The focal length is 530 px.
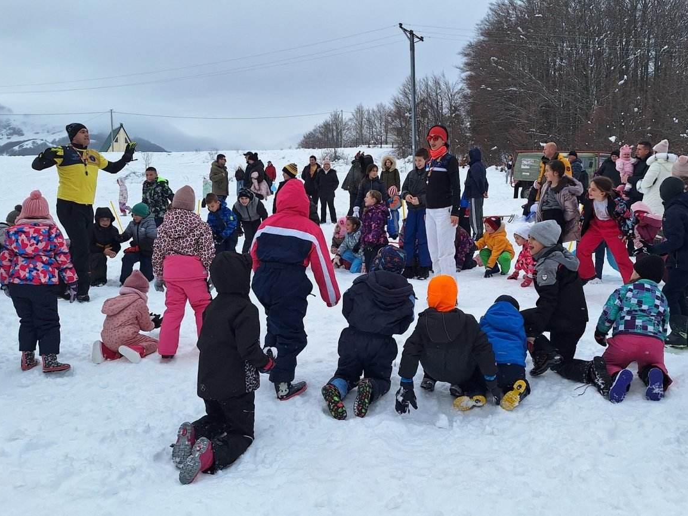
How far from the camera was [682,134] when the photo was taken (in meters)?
23.7

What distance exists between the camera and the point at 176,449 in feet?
10.9

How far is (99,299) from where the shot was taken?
772 cm

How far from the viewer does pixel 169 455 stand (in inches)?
140

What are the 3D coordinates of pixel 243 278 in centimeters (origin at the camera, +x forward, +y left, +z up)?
(369, 69, -14)

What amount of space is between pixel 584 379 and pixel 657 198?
5572 millimetres

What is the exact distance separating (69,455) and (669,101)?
3268 cm

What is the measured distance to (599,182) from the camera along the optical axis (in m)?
6.31

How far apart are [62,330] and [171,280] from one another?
1.92 m

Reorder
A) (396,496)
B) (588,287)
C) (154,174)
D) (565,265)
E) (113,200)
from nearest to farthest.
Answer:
(396,496)
(565,265)
(588,287)
(154,174)
(113,200)

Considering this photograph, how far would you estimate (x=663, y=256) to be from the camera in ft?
20.4

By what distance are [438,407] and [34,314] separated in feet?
12.3

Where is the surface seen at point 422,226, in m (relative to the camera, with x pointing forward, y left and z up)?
(8.60, -1.29, 0.52)

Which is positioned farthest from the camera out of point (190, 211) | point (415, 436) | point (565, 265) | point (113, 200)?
point (113, 200)

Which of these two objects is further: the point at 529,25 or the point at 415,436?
the point at 529,25

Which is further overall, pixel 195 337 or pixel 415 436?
pixel 195 337

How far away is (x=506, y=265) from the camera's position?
873 cm

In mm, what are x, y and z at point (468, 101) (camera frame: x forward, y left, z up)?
(42940, -10263, 12851)

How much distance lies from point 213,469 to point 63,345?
3335mm

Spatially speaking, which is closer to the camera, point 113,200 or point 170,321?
point 170,321

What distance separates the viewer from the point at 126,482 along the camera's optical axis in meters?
3.21

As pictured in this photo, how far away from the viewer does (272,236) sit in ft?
14.9

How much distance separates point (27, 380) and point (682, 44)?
41.9 meters
